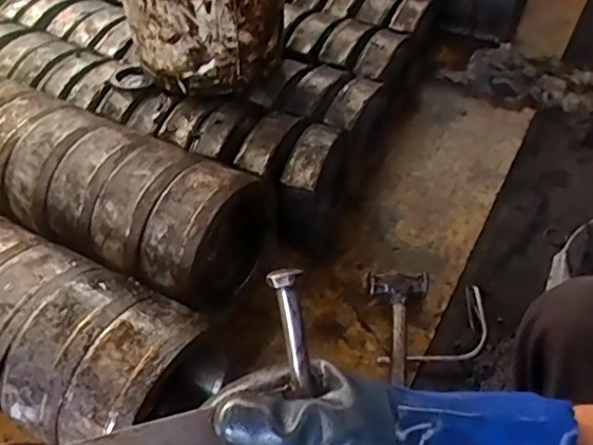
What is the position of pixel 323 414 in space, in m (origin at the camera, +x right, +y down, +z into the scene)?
(0.014, 0.098, 0.304)

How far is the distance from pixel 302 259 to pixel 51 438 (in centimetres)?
48.1

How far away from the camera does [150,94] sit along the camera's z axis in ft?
3.48

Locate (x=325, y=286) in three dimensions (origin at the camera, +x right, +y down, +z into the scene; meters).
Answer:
(0.049, 0.108, 1.011)

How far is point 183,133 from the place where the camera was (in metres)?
1.01

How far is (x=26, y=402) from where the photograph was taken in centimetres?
68.8

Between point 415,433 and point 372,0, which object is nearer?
point 415,433

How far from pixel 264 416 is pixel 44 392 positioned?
1.536 ft

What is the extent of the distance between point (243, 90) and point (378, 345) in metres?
0.49

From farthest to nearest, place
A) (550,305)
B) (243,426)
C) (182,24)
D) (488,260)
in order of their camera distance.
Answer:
(488,260)
(182,24)
(550,305)
(243,426)

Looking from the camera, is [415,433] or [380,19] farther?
[380,19]

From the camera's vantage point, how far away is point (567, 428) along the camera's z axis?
12.54 inches

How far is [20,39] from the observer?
1170 millimetres

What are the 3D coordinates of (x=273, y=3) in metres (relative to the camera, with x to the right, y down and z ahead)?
(-0.037, -0.355, 0.974)

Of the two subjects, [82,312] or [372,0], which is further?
[372,0]

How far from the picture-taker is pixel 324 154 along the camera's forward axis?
0.95 m

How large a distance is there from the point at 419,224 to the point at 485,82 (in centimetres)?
45.3

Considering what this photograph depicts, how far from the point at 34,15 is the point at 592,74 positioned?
1200 millimetres

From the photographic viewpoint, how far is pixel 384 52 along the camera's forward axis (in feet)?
3.64

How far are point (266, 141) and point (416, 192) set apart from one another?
334mm

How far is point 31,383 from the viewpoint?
0.68 m

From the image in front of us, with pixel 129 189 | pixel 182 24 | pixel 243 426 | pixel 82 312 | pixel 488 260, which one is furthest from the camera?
pixel 488 260

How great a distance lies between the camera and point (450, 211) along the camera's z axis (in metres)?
1.12
